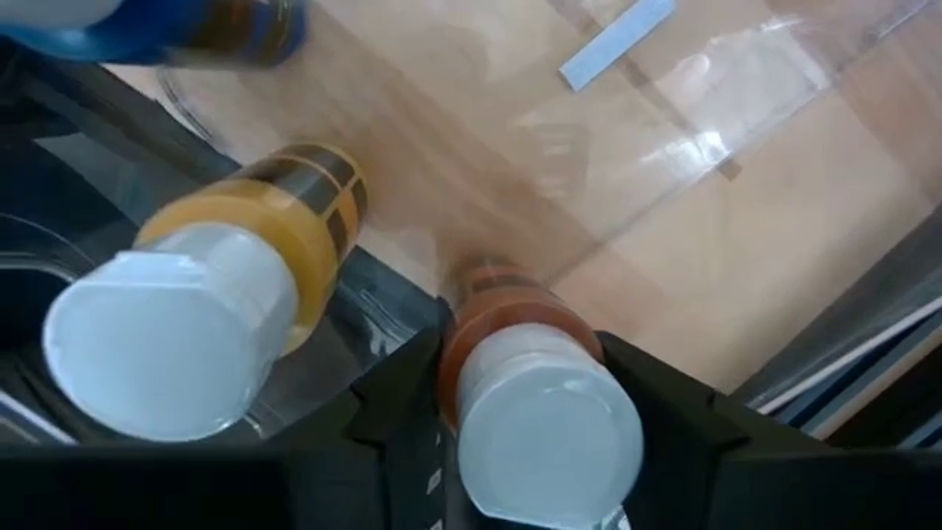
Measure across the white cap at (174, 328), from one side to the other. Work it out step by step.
True span ≈ 2.6 cm
Opposite edges: (125, 252), (233, 420)
Span in pixels = √((233 - 125)² + (420 - 252)²) = 200 px
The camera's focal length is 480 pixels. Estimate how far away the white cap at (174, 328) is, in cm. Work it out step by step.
Distance = focal length × true span / span in pixels = 480 × 2.6 / 200 = 6.2 cm
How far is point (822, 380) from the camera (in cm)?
18.3
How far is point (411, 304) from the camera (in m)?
0.177
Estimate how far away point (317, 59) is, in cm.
14.3
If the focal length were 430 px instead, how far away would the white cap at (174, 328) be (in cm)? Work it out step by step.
Distance = focal length × true span / span in pixels = 430 × 2.6 / 200 = 5.6 cm
